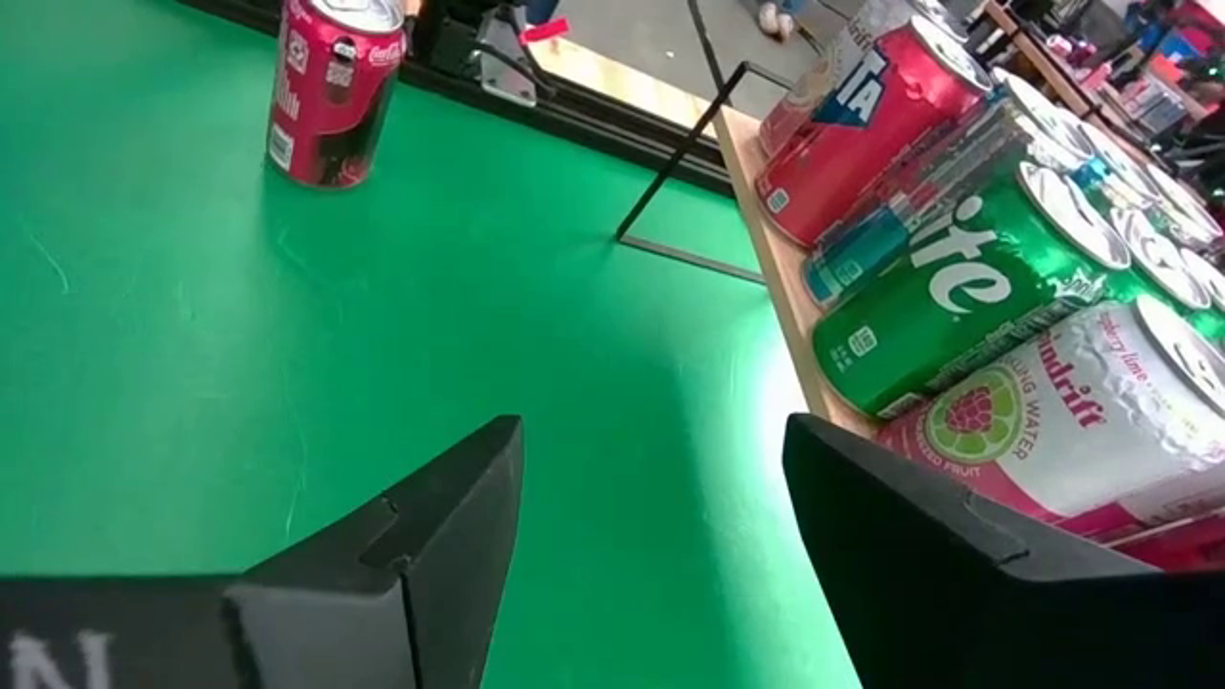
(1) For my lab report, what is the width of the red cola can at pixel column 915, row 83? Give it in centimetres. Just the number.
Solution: 4.9
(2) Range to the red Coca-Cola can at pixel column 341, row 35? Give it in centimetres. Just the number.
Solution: 32.6
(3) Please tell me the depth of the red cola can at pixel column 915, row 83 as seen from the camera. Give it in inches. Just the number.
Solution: 12.0
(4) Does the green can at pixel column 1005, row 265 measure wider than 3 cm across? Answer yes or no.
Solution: Yes.
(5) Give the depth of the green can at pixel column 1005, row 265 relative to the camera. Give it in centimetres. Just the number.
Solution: 23.3
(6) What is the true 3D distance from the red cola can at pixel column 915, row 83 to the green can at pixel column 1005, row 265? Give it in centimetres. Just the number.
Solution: 12.1
